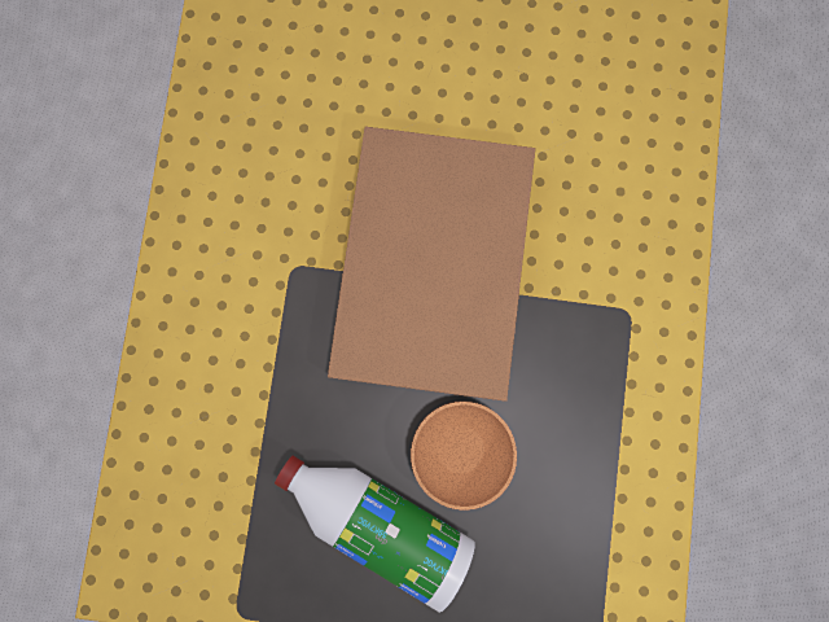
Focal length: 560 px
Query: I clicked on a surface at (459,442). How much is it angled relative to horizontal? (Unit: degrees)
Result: 0
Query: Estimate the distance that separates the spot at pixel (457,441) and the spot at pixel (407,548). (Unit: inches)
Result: 4.6
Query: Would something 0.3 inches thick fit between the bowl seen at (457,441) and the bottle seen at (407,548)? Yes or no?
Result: Yes.
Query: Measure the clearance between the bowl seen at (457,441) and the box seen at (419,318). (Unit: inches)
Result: 0.2
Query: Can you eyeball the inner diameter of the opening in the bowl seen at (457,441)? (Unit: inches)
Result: 3.6
